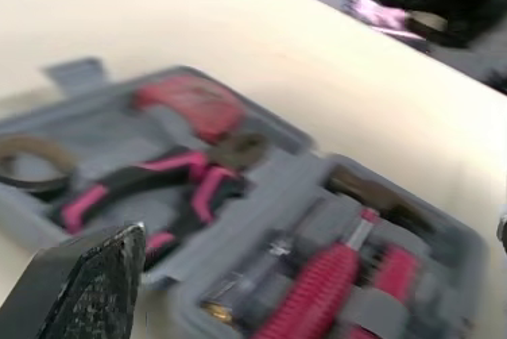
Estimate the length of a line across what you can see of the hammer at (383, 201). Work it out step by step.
Physical size ≈ 7.3 cm
Endpoints: (329, 174), (435, 228)
Size in pixels = sqrt((435 - 329)^2 + (228 - 174)^2) = 119 px
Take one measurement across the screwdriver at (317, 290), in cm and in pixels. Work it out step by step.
Physical size ≈ 2.4 cm
Endpoints: (296, 279), (342, 304)
Size in pixels = sqrt((342 - 296)^2 + (304 - 279)^2) = 52 px
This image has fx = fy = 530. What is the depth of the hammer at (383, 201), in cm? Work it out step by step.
Distance = focal length * physical size / size in pixels = 530 * 7.3 / 119 = 32.5 cm
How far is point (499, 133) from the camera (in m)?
0.574
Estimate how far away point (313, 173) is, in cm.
32.4
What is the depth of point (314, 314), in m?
0.227
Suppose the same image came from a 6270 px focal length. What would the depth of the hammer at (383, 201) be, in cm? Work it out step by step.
Distance = focal length * physical size / size in pixels = 6270 * 7.3 / 119 = 384.6 cm
